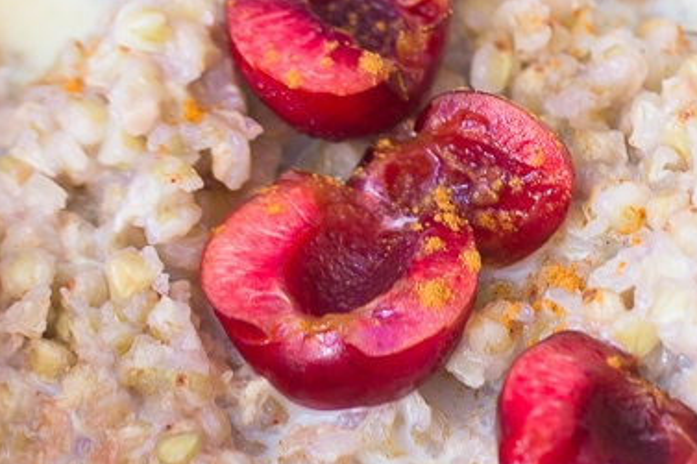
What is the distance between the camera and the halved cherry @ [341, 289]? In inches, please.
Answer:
8
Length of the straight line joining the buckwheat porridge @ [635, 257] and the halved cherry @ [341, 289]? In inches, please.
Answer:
1
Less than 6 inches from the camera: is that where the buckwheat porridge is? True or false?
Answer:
false
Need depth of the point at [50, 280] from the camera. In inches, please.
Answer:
8
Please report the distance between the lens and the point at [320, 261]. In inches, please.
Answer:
8
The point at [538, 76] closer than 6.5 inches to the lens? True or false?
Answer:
false
